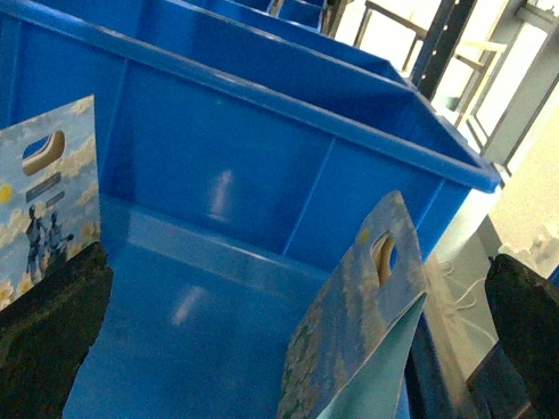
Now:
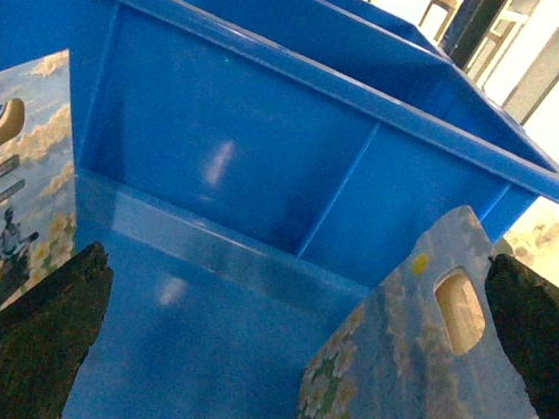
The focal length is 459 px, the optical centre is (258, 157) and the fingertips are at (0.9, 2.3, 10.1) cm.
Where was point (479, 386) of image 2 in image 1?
[389, 300]
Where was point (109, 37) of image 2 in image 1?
[120, 86]
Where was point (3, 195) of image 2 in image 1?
[51, 201]
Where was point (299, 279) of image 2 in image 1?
[285, 273]
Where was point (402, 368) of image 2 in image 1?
[350, 310]
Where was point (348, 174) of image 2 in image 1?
[315, 183]
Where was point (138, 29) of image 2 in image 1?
[144, 78]
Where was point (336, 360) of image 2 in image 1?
[310, 323]
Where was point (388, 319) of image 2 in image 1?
[344, 282]
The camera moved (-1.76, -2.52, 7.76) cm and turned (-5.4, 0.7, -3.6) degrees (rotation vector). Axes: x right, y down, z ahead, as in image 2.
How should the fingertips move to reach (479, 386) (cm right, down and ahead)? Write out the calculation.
Same point in image 1: (389, 300)
Lens distortion: small
Without the rotation = (389, 300) rotated by (5.4, -0.7, 3.6) degrees = (372, 261)
Shift in y = 261 - 386 = -125 px
Pixels from centre = 261 - 157 = 104 px
Depth = (focal length × move down - pixels from centre × move ahead) / shift = (459 × (-2.52) - 104 × 7.76) / (-125) = (-1156.68 - 807.04) / (-125) = -1963.72 / (-125) = 15.7 cm
Right of the camera = (x - centre x) × depth / focal length = (479 - 258) × 15.7 / 459 = 7.6 cm
Down from the camera = (y - centre y) × depth / focal length = (386 - 157) × 15.7 / 459 = 7.8 cm
Offset = (right, down, depth) - fingertips = (7.6, 7.8, 15.7) - (0.9, 2.3, 10.1) = (6.7, 5.5, 5.6) cm
Would the fingertips close on that exact spot? no
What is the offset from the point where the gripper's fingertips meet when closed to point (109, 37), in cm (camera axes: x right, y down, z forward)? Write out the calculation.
Same point in image 1: (120, 86)
Lens distortion: small
Without the rotation = (120, 86) rotated by (5.4, -0.7, 3.6) degrees = (117, 32)
Shift in x = 117 - 109 = 8 px, too small to triangulate
Depth by eye ≈ 30.2 cm
Right of the camera = (x - centre x) × depth / focal length = (109 - 258) × 30.2 / 459 = -9.8 cm
Down from the camera = (y - centre y) × depth / focal length = (37 - 157) × 30.2 / 459 = -7.9 cm
Offset = (right, down, depth) - fingertips = (-9.8, -7.9, 30.2) - (0.9, 2.3, 10.1) = (-10.7, -10.2, 20.1) cm
Would the fingertips close on that exact spot? no
